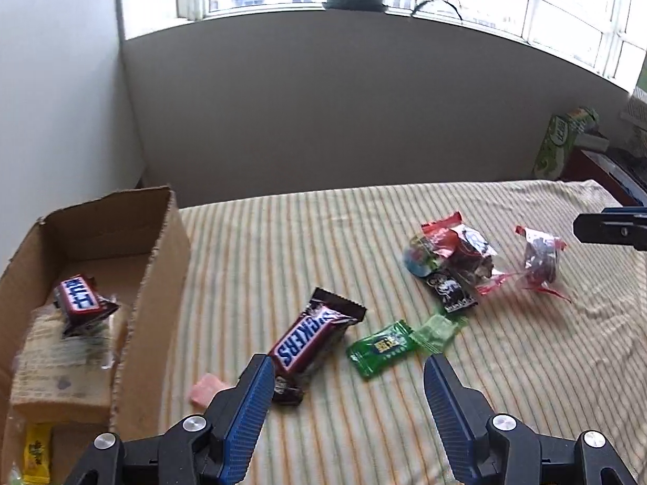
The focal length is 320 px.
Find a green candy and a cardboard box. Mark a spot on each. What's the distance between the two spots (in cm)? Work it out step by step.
Green candy: at (374, 353), depth: about 20.3 cm
Cardboard box: at (125, 239), depth: about 23.9 cm
Gap in the image plane: about 23.2 cm
Depth gap = 23.9 - 20.3 = 3.6 cm
Total distance = sqrt(gap in the image plane^2 + depth gap^2) = sqrt(23.2^2 + 3.6^2) = 23.5 cm
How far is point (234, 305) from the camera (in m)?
0.225
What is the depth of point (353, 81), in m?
0.606
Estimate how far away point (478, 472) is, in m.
0.062
